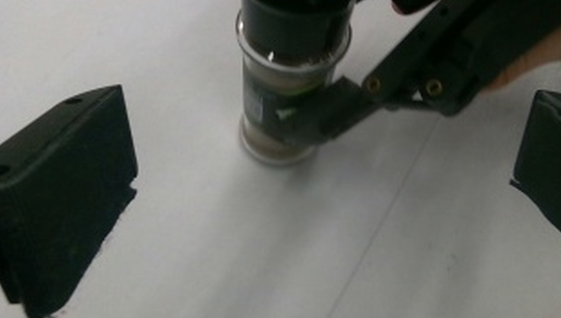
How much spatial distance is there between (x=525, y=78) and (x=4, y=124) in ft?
0.986

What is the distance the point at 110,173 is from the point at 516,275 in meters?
0.184

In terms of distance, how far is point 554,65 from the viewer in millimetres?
245

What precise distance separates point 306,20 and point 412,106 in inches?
2.04

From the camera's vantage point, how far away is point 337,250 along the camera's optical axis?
0.182m

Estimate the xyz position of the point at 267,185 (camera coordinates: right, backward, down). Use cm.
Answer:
(-0.6, -19.5, 1.3)

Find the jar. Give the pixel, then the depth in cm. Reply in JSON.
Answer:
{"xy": [295, 58], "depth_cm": 13.1}

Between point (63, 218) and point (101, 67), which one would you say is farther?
point (101, 67)

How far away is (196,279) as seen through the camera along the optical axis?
0.567 ft

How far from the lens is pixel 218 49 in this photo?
0.768 ft

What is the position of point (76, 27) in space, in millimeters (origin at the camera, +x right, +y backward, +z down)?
(-121, -234, -78)

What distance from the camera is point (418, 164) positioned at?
0.205 metres

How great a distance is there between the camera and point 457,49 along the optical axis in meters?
0.119

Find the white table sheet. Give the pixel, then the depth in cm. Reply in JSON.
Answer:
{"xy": [101, 4], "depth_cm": 24.4}

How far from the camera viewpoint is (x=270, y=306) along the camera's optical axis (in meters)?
0.169

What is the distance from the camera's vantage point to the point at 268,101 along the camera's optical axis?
0.153 meters

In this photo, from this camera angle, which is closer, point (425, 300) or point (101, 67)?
point (425, 300)

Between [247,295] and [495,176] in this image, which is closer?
[247,295]

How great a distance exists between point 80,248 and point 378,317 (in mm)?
134
